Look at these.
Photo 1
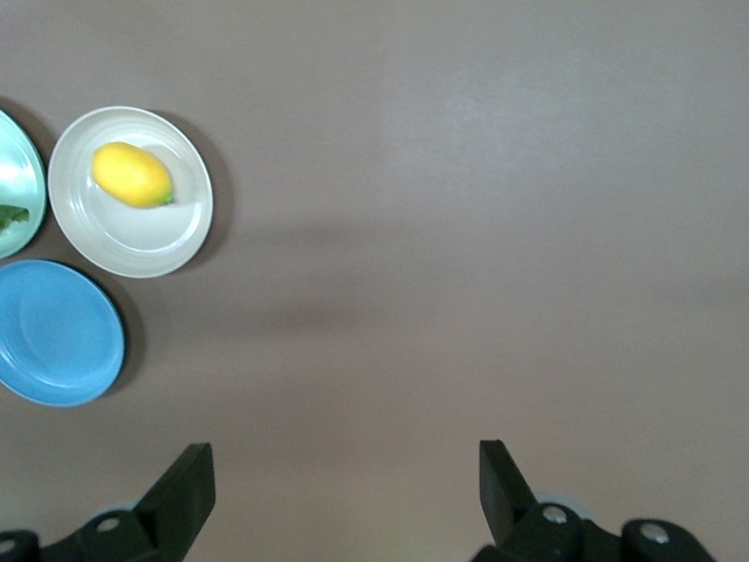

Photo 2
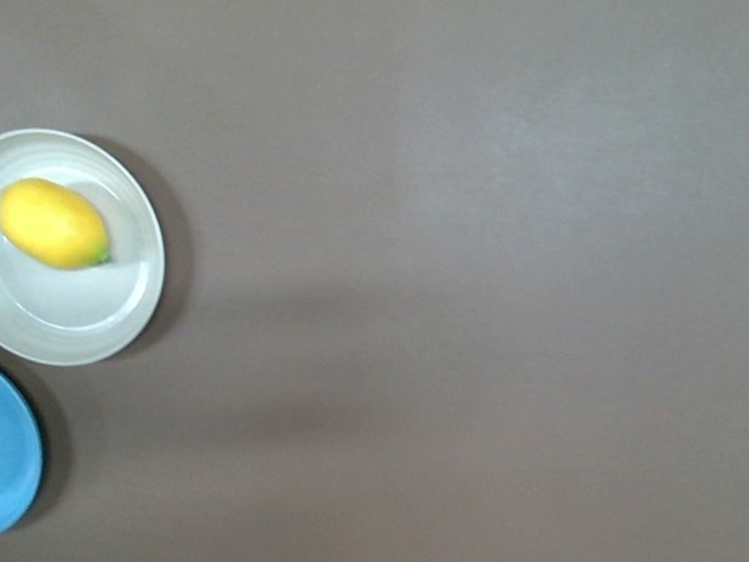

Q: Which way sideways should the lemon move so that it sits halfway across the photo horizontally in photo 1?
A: right
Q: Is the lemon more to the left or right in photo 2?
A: left
